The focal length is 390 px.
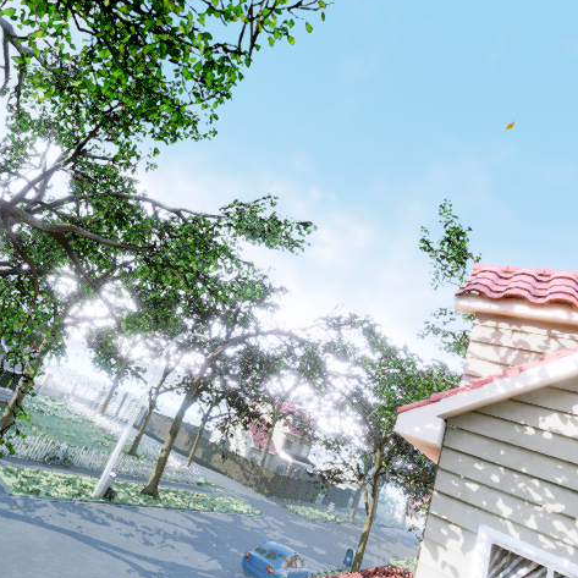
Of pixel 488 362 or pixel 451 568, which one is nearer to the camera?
pixel 451 568

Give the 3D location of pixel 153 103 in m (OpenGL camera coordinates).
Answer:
(-1.66, 2.26, -4.59)

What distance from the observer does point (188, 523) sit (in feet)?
66.7

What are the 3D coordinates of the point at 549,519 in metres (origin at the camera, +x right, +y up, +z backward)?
(2.60, -2.32, -4.18)

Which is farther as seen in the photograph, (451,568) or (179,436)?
(179,436)

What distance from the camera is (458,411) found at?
4.84 m

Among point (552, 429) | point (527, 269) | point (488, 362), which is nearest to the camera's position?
point (552, 429)

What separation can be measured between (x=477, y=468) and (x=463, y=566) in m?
0.98

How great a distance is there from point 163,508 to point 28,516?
8.72 meters

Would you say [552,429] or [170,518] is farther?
[170,518]

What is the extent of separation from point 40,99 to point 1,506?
1531 centimetres

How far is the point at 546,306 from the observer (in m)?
5.38

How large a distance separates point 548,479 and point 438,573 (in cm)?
153

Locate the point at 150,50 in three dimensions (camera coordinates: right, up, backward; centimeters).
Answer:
(-159, 273, -430)

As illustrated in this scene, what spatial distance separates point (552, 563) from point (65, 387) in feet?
219

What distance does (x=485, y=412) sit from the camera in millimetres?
4833

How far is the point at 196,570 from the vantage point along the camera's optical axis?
15265mm

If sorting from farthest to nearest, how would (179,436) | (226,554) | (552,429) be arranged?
1. (179,436)
2. (226,554)
3. (552,429)

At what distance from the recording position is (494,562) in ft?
14.2

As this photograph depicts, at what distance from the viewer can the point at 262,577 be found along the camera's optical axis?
15807 millimetres

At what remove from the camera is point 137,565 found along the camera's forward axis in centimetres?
1354

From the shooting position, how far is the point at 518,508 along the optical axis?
431cm

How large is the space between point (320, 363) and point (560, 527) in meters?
16.2
